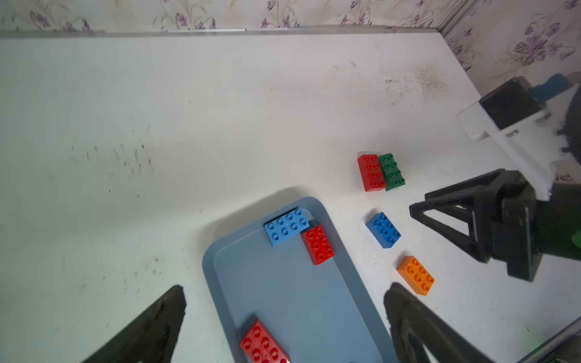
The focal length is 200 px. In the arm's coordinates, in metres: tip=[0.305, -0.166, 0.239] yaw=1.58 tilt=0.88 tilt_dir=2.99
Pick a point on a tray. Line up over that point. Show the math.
Tray: at (267, 282)
Where the gripper would land: (259, 278)
Error right in the picture ≈ 0.012 m
Error up in the picture ≈ -0.005 m
Picture right, in the arm's axes = (cos(yaw), sin(yaw)) = (cos(1.58), sin(1.58)) = (-0.009, 1.000)
Picture up, in the arm's axes = (-sin(yaw), cos(yaw)) = (-1.000, -0.009)
Move = error right × picture right + error up × picture up = 0.012 × (-0.009, 1.000) + (-0.005) × (-1.000, -0.009) = (0.005, 0.012) m
New position = tip + move = (0.305, -0.166) + (0.005, 0.012) = (0.310, -0.154) m
Distance to move = √(0.005² + 0.012²) = 0.013 m
Lined up before moving (within 0.02 m)? 0.013 < 0.02, so yes
